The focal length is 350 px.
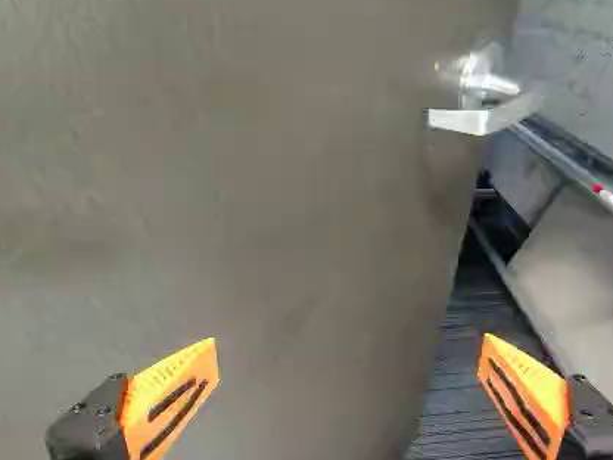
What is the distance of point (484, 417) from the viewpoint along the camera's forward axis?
3.291 ft

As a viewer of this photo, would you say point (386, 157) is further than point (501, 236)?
No

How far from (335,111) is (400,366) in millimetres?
493

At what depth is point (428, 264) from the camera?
505mm

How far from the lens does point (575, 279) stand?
3.642 ft

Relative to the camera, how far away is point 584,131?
3.042 ft

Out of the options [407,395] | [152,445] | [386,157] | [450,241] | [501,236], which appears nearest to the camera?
[152,445]

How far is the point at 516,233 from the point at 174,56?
73.71 inches

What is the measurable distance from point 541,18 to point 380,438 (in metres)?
1.321

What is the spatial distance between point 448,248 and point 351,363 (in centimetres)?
24.2

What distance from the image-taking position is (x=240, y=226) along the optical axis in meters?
0.247

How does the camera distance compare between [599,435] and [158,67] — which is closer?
[599,435]

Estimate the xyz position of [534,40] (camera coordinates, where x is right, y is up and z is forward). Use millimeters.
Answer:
(752, 625, 1146)

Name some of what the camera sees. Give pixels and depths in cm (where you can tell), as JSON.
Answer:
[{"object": "door", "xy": [227, 176], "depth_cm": 22.5}, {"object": "silver lever handle", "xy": [482, 111]}]

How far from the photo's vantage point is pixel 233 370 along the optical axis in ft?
0.976

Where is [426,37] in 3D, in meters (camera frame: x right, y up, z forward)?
(0.102, 0.161, 0.303)

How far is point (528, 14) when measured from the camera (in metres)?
1.173

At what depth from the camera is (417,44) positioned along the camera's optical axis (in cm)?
29.9
